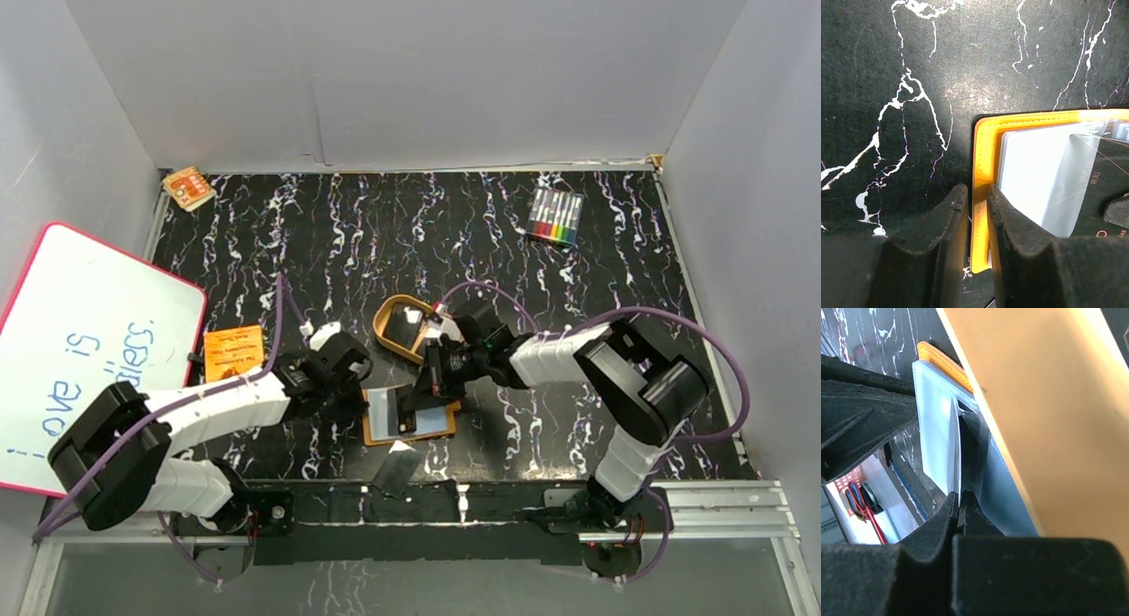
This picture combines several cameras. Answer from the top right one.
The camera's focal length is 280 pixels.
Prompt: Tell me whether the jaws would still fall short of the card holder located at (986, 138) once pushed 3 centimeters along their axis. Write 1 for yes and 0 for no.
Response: 0

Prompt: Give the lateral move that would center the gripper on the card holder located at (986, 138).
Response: Right by 0.5 centimeters.

